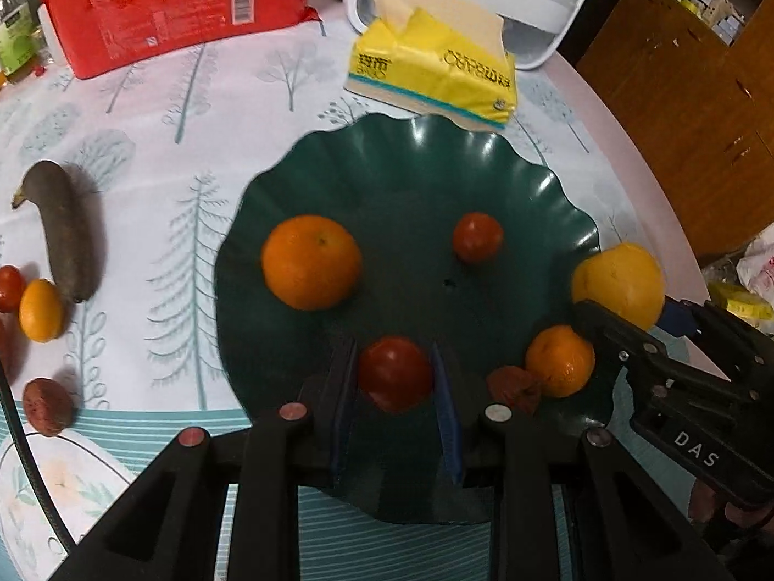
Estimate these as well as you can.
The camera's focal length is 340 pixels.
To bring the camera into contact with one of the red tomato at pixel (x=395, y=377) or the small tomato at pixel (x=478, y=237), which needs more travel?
the small tomato

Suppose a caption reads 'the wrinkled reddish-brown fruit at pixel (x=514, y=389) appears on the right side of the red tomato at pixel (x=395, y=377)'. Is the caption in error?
no

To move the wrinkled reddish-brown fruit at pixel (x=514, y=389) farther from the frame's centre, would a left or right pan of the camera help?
left

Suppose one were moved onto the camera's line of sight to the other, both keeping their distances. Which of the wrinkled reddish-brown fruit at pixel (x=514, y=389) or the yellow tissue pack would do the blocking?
the wrinkled reddish-brown fruit

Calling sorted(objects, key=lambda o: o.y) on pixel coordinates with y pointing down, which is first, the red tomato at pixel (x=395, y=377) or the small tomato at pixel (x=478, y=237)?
the small tomato

